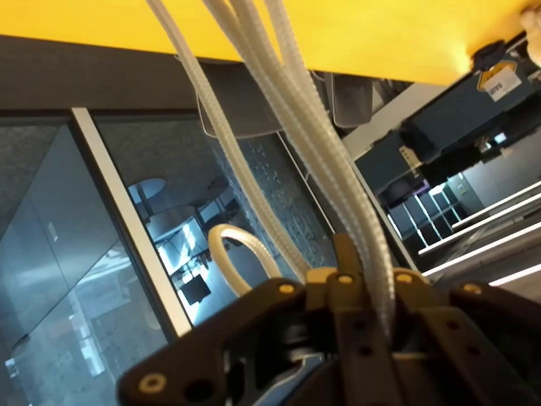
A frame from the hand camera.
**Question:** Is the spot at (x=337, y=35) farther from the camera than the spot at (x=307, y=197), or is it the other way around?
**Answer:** spot at (x=307, y=197)

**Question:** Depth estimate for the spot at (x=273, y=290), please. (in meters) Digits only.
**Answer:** 0.12

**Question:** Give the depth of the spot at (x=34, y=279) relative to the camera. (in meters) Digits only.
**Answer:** 3.90

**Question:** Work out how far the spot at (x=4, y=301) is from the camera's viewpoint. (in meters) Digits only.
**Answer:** 4.36

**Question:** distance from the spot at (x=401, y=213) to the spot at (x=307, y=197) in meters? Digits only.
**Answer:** 3.34

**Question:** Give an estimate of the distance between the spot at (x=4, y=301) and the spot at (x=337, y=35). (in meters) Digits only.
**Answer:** 4.47

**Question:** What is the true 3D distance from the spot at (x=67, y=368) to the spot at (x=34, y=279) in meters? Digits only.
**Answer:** 0.88

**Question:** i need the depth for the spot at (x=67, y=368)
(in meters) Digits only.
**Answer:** 3.68

